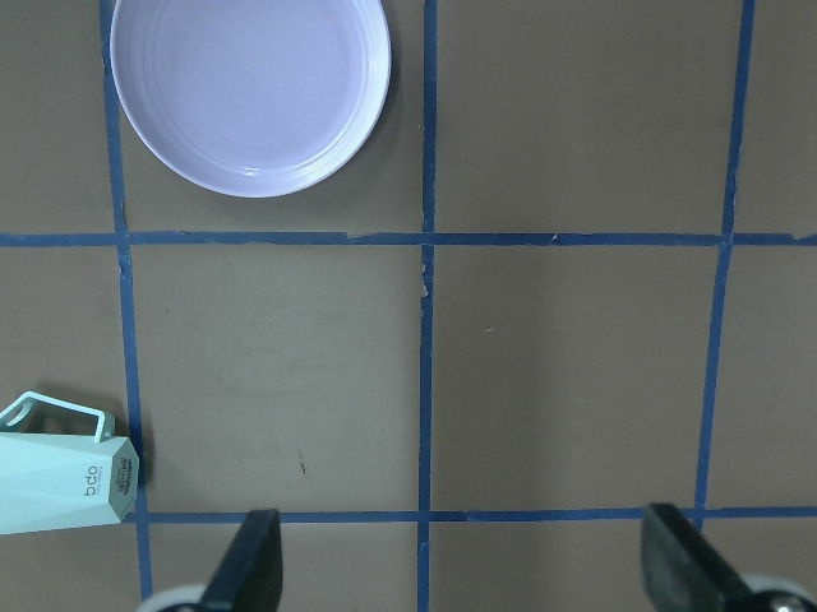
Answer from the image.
Report the distance the cup lies ahead of the fingertips along the gripper's heading. In inches, please. Tell me briefly.
Roughly 10.3 in.
The cup sits on which side of the fingers, left or right? Tell me briefly.
Left, judging by the image.
